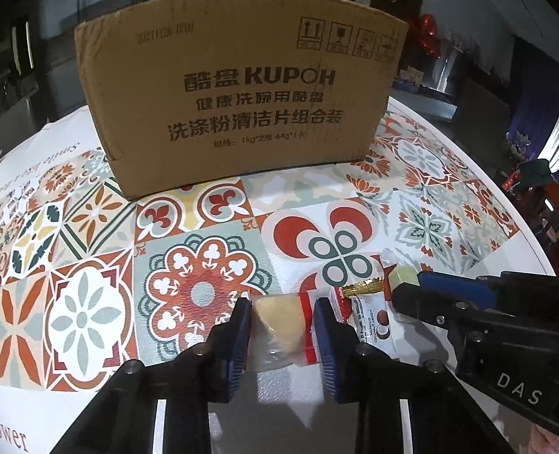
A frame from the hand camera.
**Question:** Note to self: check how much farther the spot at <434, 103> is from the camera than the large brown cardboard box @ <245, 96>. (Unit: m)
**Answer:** 1.888 m

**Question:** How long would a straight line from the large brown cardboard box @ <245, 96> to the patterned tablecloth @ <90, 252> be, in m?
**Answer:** 0.160 m

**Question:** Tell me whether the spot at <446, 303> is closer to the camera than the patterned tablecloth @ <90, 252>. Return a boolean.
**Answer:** true

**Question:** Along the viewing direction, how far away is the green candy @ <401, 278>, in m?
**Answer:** 0.131 m

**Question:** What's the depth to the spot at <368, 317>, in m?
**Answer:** 0.126 m

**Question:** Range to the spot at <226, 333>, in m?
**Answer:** 0.088 m

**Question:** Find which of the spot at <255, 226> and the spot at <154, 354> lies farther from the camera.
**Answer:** the spot at <255, 226>

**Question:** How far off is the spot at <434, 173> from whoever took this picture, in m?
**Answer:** 0.241 m

